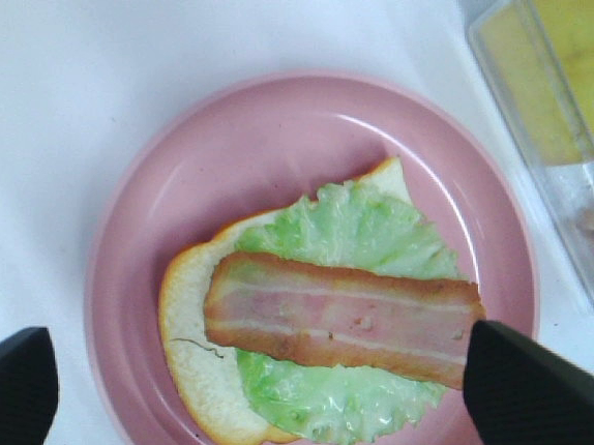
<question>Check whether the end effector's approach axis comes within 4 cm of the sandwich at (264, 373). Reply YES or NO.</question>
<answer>NO.</answer>
